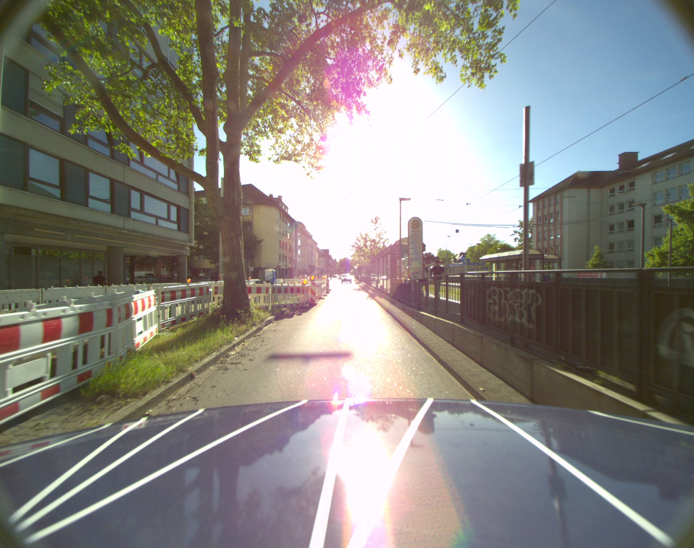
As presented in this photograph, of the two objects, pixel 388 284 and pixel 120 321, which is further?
pixel 388 284

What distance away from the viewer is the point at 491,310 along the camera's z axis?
3.66 meters

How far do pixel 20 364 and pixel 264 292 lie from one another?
22.1 feet

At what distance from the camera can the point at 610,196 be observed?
42.4 metres

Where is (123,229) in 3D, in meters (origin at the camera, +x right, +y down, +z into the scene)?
(-11.88, -2.50, 12.90)

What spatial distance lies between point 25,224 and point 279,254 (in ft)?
121

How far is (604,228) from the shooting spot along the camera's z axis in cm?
4332

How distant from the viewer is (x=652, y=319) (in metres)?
1.68

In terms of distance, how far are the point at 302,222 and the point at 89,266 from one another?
56938 millimetres

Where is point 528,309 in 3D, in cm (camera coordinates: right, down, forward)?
(210, 38, 284)

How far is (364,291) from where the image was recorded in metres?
20.6

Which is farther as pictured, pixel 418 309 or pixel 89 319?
pixel 418 309

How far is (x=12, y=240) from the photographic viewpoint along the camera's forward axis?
9451 millimetres

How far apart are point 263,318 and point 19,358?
5352 mm

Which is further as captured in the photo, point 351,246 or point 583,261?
point 583,261

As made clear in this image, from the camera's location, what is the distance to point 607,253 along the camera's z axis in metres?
42.9

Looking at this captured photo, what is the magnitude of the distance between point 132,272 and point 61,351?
28606 millimetres

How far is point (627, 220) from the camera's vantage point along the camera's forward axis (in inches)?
1574

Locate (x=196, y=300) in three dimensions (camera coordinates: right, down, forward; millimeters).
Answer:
(-4345, 667, 6990)

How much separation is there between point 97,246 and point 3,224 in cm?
319

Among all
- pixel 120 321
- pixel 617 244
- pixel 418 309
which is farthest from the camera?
pixel 617 244

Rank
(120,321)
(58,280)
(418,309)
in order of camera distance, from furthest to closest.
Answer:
(58,280)
(418,309)
(120,321)

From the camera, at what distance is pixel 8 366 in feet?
7.46
